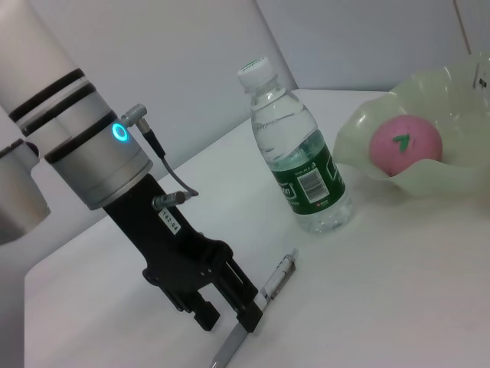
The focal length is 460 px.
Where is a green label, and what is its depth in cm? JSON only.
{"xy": [312, 187], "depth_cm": 43.2}
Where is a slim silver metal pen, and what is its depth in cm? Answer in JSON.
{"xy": [265, 300], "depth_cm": 41.1}
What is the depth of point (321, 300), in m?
0.387
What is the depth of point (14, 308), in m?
0.785
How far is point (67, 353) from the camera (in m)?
0.506
